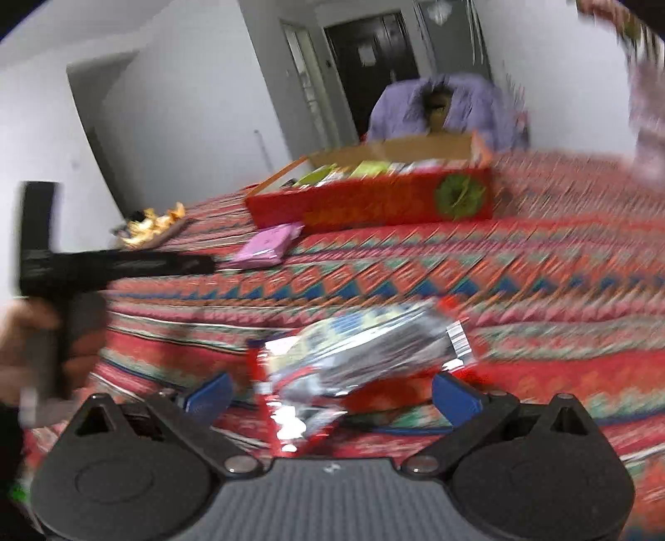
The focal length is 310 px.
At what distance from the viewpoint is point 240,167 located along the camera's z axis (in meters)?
2.877

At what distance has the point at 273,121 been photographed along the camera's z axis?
2481mm

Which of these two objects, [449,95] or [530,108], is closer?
[449,95]

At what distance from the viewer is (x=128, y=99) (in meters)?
2.513

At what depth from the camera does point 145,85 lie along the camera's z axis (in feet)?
7.767

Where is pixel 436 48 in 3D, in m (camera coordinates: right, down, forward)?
(0.925, -2.278, 1.979)

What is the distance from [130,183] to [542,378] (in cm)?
465.9

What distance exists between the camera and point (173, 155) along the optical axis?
115.94 inches

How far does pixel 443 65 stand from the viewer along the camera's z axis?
2.076 meters

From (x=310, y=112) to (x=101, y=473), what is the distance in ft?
12.402

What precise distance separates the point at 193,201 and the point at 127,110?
1588 millimetres

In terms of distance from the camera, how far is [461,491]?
0.045 meters

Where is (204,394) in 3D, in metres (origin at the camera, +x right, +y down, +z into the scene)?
(-0.046, 0.033, 0.100)

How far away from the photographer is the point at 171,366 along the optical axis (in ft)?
0.880

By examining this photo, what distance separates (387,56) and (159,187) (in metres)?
3.677

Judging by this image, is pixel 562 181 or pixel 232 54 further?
pixel 232 54

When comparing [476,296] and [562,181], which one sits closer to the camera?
[476,296]
